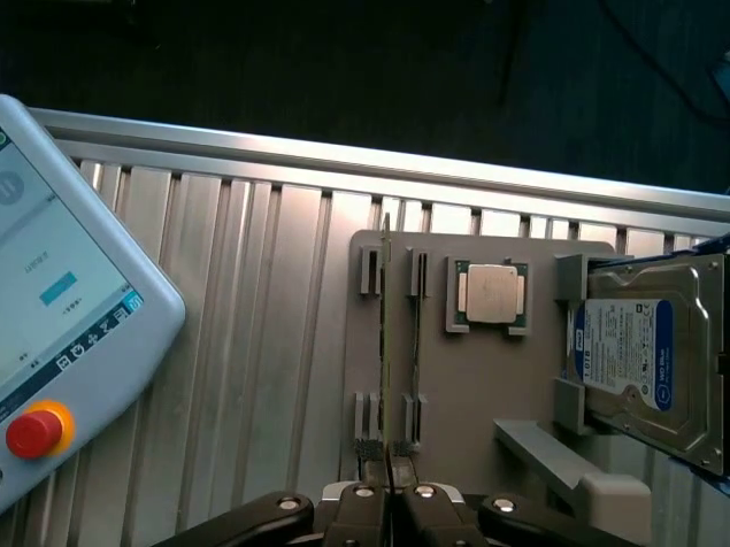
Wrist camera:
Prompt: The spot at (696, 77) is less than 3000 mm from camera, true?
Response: yes

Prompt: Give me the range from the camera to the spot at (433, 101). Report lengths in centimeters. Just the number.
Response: 124.7

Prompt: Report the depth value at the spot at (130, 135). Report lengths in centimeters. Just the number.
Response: 35.4

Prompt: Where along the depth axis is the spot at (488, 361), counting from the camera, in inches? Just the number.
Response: 13.5

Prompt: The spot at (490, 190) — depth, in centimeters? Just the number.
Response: 36.9

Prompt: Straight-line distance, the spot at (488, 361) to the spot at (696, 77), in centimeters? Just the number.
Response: 144.8

